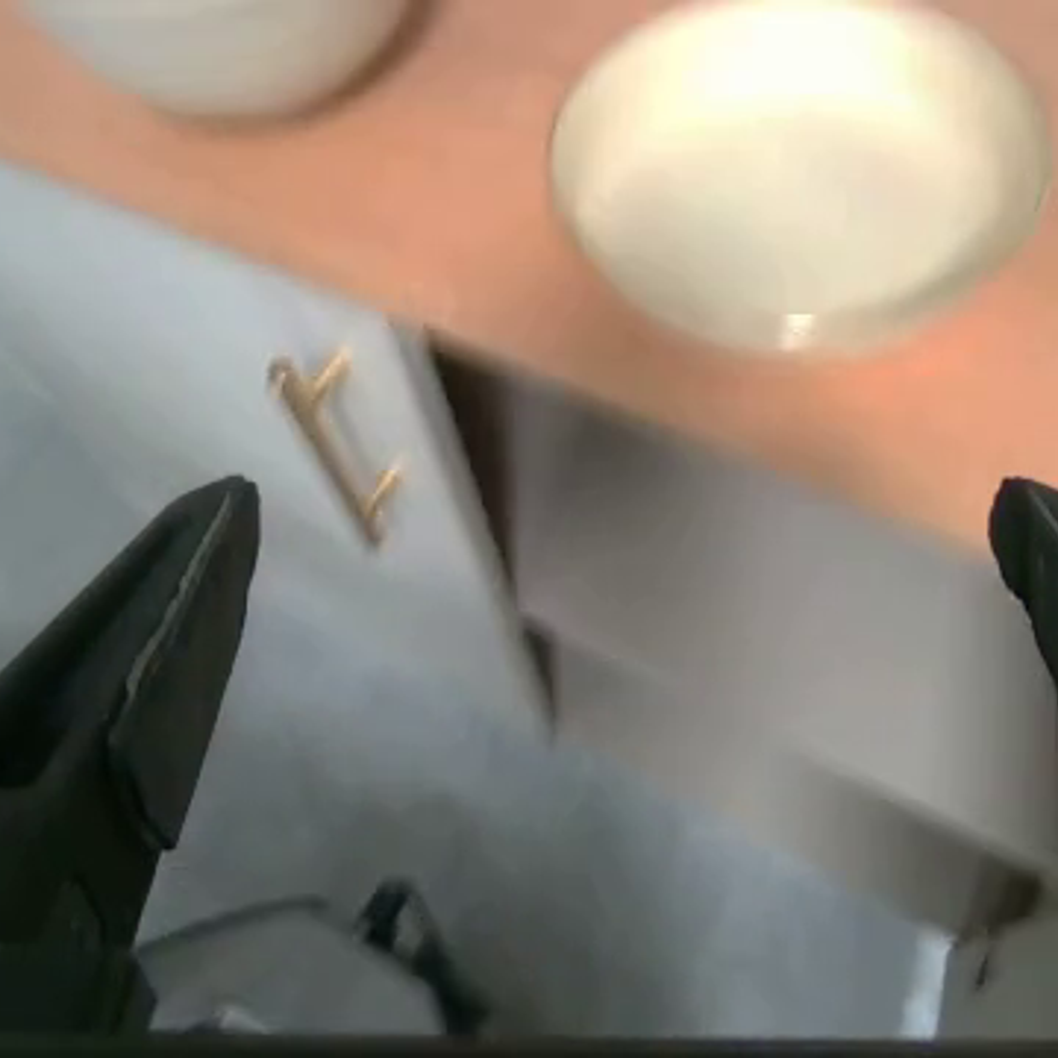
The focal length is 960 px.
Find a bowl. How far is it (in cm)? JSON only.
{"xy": [803, 136], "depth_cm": 35.0}
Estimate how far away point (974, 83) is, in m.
0.33
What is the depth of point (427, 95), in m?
0.38
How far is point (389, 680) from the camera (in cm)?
105.1
